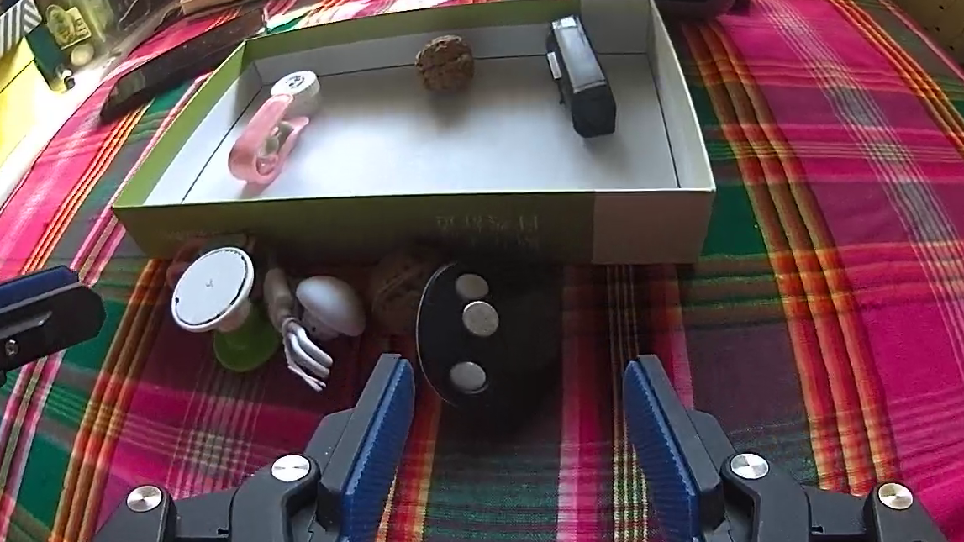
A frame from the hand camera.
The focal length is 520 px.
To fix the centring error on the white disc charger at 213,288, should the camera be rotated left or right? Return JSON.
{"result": "left"}

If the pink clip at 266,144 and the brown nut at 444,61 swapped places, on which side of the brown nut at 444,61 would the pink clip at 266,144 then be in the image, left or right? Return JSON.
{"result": "right"}

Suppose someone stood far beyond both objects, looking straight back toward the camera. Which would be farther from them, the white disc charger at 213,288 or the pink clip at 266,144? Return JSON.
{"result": "the white disc charger"}

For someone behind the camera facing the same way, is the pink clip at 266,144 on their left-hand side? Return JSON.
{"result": "yes"}

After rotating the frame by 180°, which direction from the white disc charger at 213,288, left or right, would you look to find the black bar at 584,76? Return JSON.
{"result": "left"}

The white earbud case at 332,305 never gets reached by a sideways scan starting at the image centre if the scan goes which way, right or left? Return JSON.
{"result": "right"}

